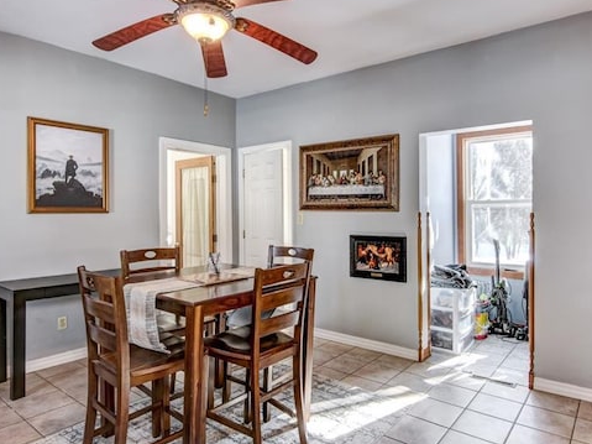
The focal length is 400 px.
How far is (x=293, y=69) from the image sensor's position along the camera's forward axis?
4046 mm

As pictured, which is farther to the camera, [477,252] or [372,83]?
[477,252]

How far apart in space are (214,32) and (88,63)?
7.23ft

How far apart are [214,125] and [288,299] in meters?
3.38

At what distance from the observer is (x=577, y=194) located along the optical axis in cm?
277

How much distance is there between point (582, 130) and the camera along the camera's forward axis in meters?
2.73

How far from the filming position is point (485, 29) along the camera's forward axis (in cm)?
299

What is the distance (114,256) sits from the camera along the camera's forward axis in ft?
13.3

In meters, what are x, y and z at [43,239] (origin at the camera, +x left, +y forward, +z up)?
(2.19, 3.61, -0.15)

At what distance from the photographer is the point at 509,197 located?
4612 millimetres

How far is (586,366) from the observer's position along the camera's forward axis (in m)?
2.76

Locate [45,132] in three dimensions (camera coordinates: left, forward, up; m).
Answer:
(2.18, 3.60, 0.78)

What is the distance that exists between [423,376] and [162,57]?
370cm

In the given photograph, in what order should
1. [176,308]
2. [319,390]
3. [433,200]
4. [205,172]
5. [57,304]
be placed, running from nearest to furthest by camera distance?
[176,308], [319,390], [57,304], [433,200], [205,172]

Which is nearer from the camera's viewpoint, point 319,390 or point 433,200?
point 319,390

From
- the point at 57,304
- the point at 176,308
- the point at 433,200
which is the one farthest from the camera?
the point at 433,200

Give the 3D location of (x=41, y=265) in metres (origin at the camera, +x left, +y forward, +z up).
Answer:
(2.20, 3.60, -0.37)

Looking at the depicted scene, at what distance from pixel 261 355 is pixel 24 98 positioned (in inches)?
121

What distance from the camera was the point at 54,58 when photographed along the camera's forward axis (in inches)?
143

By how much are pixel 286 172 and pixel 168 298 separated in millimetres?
2829

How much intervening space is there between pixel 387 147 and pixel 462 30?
1171mm

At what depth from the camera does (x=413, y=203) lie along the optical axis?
143 inches

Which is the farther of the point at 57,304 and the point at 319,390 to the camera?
the point at 57,304
